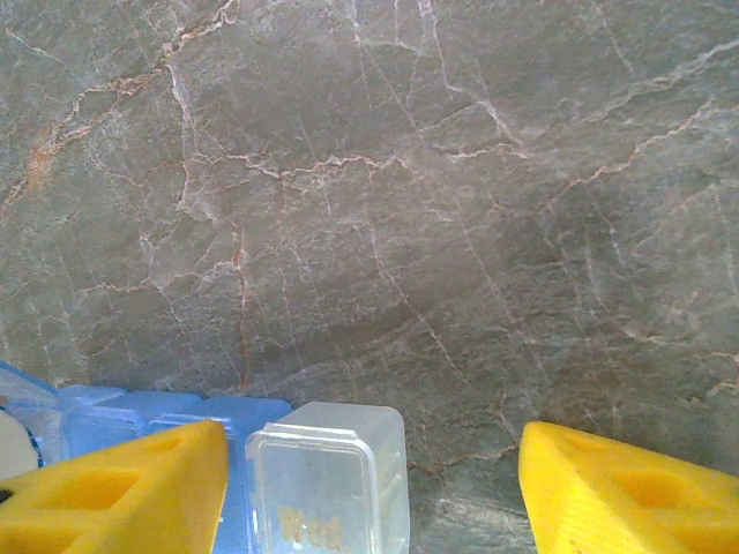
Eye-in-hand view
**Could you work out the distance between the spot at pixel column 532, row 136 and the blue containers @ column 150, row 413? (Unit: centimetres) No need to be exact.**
11

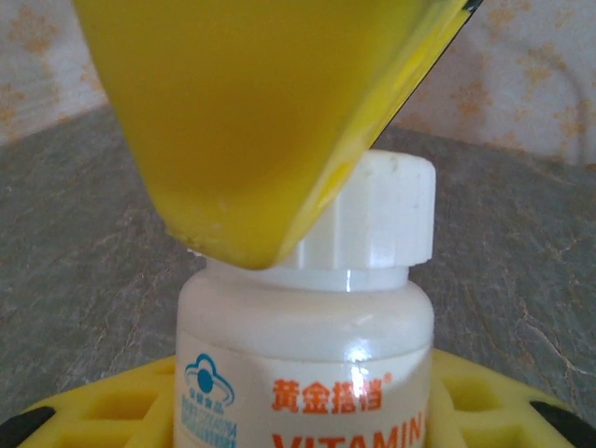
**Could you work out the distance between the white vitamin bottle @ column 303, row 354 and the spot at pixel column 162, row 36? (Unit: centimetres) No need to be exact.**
4

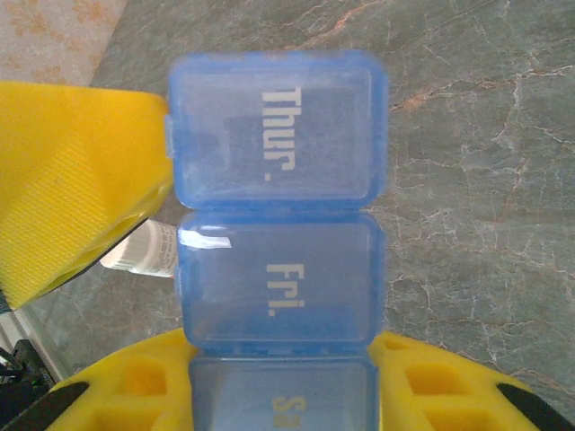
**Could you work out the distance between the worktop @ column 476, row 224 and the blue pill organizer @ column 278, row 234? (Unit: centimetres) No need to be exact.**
18

